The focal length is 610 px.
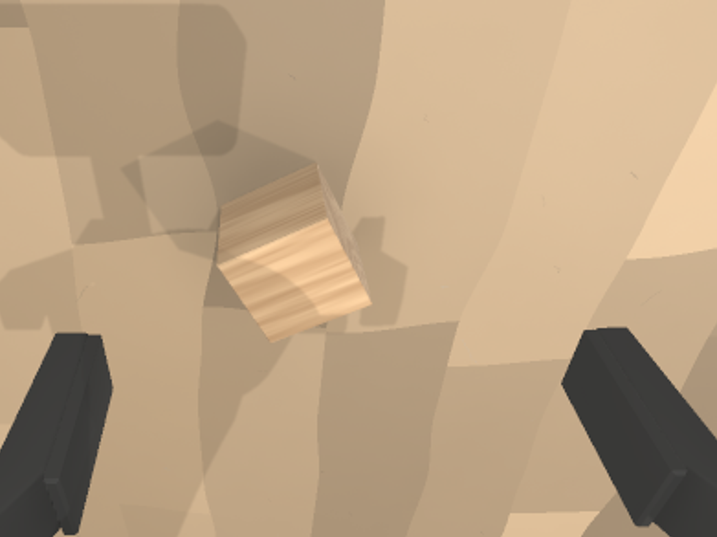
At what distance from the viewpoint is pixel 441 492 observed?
13.06 inches

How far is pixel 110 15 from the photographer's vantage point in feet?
0.550

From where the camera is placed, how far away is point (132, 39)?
173 millimetres

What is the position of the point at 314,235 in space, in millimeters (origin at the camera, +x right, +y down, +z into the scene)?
(-14, -10, 180)

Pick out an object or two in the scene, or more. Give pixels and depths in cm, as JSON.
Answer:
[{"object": "cube", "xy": [292, 255], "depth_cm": 18.3}]

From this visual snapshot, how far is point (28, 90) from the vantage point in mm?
176

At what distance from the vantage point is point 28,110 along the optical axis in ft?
0.589

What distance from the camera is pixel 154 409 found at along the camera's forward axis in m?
0.267

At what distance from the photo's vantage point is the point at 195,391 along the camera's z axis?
0.865 feet

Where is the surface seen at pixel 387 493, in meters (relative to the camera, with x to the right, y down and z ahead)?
(0.014, 0.118, 0.328)

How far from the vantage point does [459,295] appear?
0.251 m
